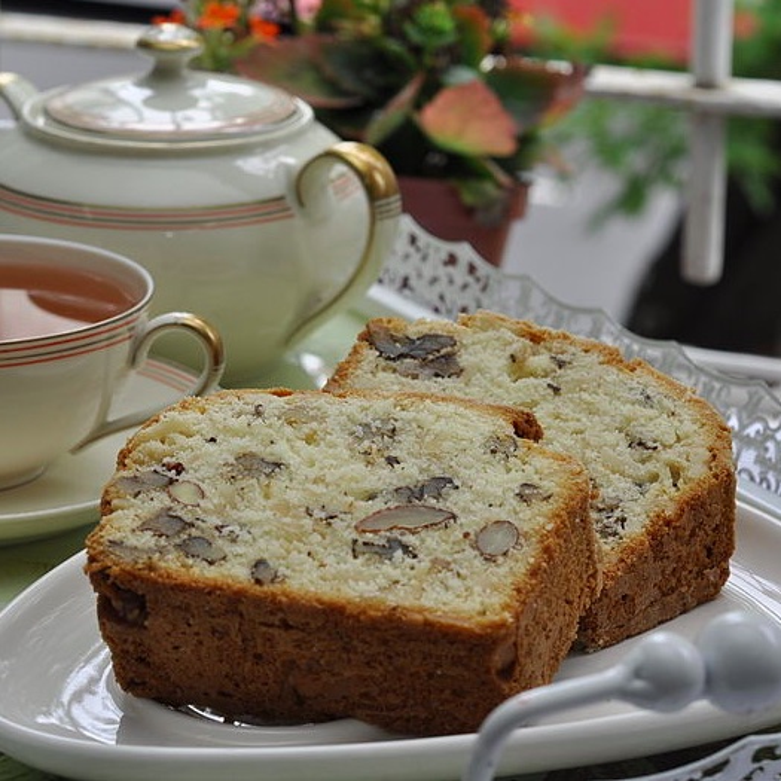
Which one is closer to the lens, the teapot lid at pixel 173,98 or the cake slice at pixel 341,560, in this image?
the cake slice

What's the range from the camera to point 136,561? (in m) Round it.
0.53 m

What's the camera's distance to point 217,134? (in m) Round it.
0.69 m

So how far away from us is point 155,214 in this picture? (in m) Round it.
0.67 m

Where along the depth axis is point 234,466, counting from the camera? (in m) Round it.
0.57 m

